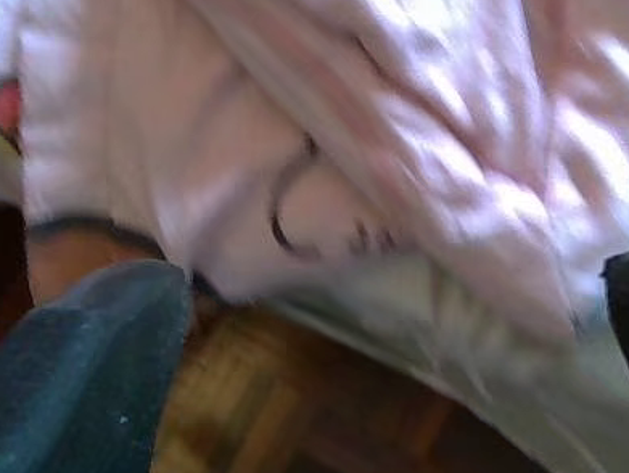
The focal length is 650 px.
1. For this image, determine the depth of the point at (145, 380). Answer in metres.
0.09
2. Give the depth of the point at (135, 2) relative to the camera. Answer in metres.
0.28
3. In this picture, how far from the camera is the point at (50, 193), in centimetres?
31
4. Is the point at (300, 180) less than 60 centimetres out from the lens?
yes
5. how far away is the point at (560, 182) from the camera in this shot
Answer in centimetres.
22
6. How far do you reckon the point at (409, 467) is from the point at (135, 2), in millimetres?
562
